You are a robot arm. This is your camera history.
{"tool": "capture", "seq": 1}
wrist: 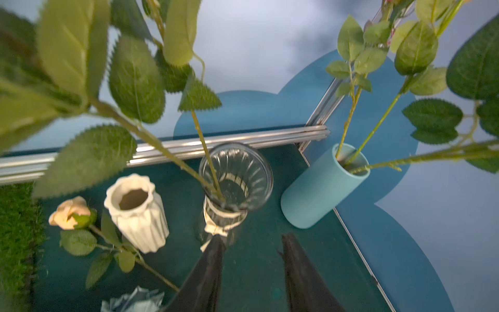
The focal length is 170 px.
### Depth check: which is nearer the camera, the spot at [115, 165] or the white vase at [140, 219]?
spot at [115, 165]

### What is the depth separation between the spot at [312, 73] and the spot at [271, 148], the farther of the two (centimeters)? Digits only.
15

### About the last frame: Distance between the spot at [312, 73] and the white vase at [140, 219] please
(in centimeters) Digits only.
43

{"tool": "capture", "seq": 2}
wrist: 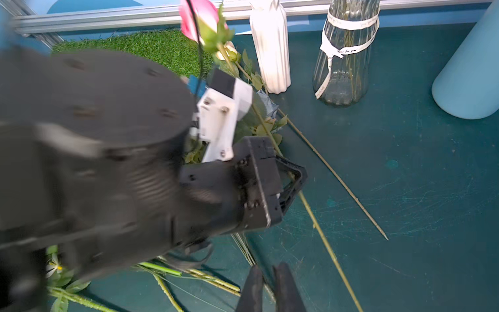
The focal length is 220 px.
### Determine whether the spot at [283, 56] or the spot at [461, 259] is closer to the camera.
spot at [461, 259]

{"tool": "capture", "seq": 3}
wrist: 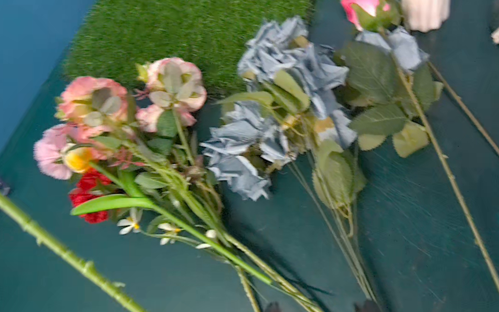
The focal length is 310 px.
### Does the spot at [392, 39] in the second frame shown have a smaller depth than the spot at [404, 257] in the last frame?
No

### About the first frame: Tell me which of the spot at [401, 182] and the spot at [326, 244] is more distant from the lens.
spot at [326, 244]

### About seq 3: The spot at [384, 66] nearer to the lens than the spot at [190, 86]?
Yes

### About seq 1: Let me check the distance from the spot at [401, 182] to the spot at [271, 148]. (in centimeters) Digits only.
33

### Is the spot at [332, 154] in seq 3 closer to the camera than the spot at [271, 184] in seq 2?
No

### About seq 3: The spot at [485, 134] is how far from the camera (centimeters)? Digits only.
29

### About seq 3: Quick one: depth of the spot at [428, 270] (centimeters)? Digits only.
27

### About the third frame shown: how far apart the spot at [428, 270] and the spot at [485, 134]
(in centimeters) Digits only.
15

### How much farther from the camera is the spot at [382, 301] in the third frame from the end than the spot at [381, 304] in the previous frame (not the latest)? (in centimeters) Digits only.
12

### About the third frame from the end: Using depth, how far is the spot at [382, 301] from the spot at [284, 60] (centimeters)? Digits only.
54

